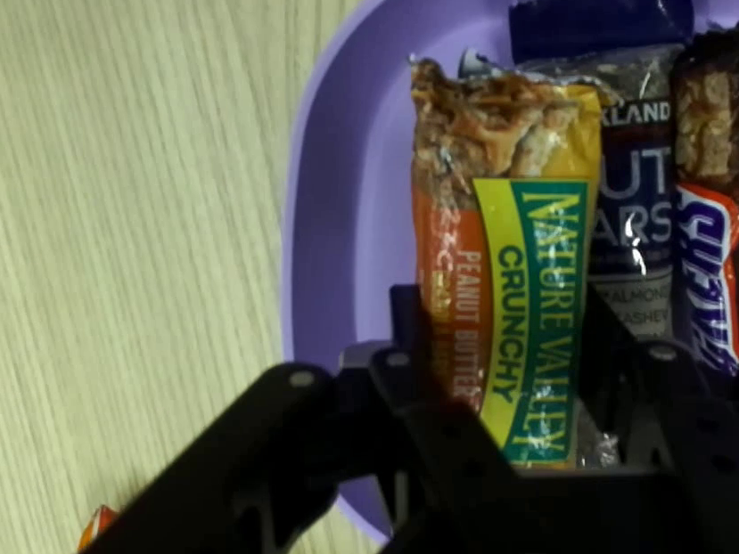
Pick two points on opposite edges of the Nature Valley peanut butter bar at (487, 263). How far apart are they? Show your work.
Actual size ≈ 3.7 cm
Opposite edges: (417, 263), (586, 263)
Apparent size = 586 − 417 = 169 px
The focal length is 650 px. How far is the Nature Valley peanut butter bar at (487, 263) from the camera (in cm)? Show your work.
Distance from the camera = focal length × actual size ÷ apparent size = 650 × 3.7 ÷ 169 = 14.2 cm
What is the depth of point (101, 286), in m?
0.237
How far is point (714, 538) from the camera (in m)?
0.075
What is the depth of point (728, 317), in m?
0.167
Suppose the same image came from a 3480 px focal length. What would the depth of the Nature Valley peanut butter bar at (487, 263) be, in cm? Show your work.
Distance from the camera = focal length × actual size ÷ apparent size = 3480 × 3.7 ÷ 169 = 76.2 cm
